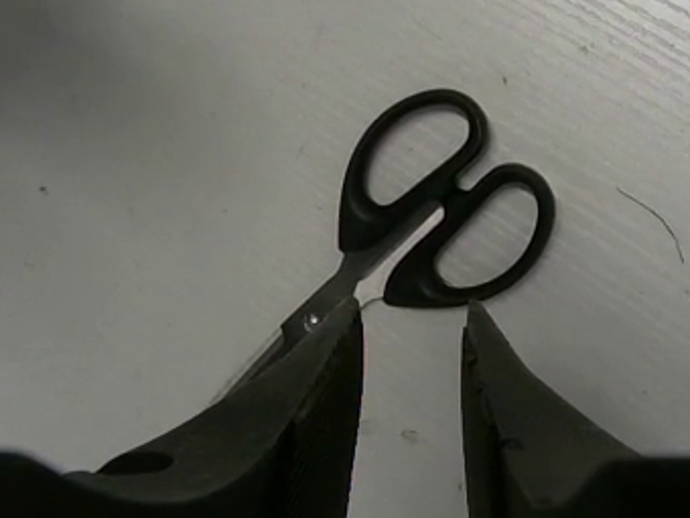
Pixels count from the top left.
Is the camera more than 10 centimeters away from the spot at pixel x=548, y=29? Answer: Yep
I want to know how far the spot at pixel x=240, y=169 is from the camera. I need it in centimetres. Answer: Roughly 27 centimeters
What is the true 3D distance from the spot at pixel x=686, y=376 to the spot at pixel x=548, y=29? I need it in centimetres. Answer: Roughly 11 centimeters
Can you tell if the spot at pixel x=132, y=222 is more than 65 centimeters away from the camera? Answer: Nope
